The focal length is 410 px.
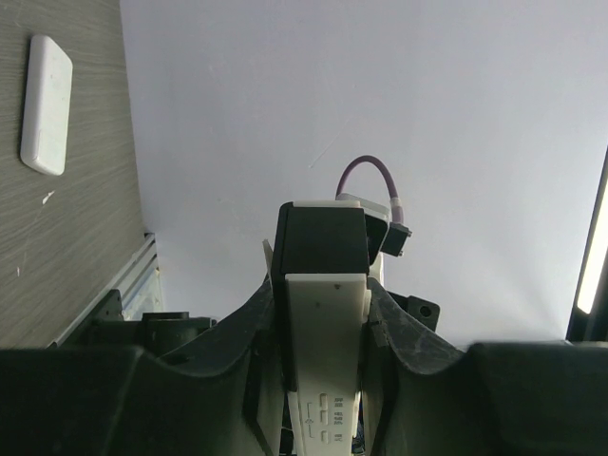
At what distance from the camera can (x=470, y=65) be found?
28.79 inches

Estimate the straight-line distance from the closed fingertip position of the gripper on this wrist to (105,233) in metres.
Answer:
0.53

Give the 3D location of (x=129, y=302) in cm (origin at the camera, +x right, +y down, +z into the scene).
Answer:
(-28.1, 12.1, 68.0)

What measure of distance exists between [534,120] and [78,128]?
771mm

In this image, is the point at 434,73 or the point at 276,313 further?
the point at 434,73

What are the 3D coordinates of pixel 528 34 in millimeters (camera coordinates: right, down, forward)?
(409, -352, 718)

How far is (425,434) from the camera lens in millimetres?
53

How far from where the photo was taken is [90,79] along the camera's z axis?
55.3cm

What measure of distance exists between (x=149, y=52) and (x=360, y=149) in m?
0.40

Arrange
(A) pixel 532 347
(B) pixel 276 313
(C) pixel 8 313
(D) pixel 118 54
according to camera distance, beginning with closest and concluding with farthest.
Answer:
(A) pixel 532 347
(B) pixel 276 313
(C) pixel 8 313
(D) pixel 118 54

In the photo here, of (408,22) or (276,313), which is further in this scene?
(408,22)

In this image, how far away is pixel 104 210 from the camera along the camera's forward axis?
1.964ft

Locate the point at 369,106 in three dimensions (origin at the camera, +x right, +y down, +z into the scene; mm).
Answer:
(121, -223, 749)

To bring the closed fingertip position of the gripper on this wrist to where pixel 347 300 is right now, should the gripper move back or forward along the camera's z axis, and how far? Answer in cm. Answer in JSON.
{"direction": "back", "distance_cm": 4.6}

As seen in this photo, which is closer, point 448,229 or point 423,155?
point 423,155

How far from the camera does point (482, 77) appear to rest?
0.74 metres

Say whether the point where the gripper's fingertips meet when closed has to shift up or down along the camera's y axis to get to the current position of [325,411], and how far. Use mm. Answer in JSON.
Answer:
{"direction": "down", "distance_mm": 43}

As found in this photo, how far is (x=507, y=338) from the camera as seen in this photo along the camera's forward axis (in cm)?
92.7

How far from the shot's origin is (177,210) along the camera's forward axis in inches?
31.02

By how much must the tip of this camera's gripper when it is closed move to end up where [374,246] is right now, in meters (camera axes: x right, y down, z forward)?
(0.045, -0.005, 0.145)

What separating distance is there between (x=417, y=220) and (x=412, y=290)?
15.6cm

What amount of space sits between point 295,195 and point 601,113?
0.63 metres

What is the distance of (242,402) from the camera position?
0.210 feet

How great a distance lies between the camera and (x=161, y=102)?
2.353 feet

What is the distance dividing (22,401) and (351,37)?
76.9cm

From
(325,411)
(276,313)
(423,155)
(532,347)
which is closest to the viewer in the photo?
(532,347)

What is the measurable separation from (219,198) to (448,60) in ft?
1.61
